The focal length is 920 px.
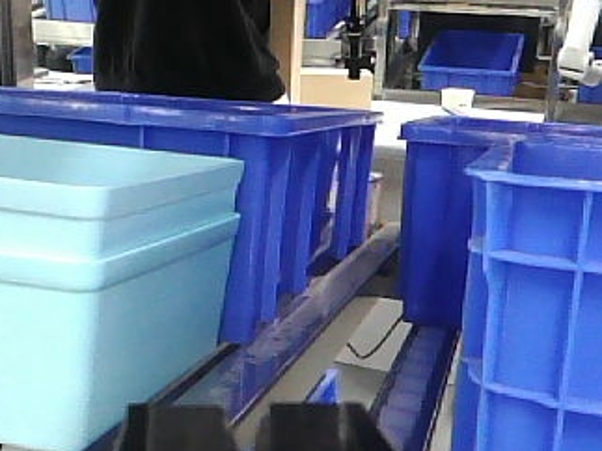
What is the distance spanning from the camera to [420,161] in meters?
0.795

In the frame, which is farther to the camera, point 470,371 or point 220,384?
point 220,384

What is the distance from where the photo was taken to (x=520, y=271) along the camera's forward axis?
1.162 feet

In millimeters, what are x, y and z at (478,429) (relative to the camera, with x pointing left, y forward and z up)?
(-69, 369, -80)

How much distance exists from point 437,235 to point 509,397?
16.90 inches

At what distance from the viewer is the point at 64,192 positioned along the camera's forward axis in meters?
0.411

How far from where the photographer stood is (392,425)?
0.573m

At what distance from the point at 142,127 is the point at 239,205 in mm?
102

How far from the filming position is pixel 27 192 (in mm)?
412

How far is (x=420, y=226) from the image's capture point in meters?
0.793

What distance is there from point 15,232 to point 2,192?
19 millimetres

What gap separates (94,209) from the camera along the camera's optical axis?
0.413m

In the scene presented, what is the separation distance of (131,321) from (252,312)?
17.7 cm

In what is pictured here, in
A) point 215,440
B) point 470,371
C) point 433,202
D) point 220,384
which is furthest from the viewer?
point 433,202

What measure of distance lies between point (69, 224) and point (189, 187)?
0.418 feet

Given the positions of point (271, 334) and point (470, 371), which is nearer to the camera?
point (470, 371)

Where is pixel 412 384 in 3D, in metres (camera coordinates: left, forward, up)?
(-0.078, 0.652, -0.112)

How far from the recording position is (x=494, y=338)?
36.1cm

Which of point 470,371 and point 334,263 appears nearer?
point 470,371

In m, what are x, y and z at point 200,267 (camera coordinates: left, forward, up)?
(0.061, 0.556, -0.026)

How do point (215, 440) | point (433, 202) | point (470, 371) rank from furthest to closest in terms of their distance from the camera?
point (433, 202) → point (470, 371) → point (215, 440)

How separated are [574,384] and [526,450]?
0.108ft

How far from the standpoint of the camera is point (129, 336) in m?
0.462
